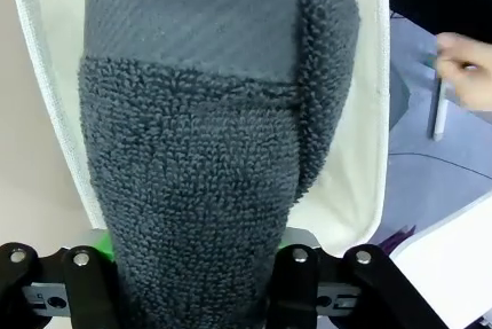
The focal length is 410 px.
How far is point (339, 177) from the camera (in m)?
0.35
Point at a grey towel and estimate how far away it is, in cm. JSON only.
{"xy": [215, 68], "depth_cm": 8.3}
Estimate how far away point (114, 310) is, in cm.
8.4
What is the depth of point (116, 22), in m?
0.09
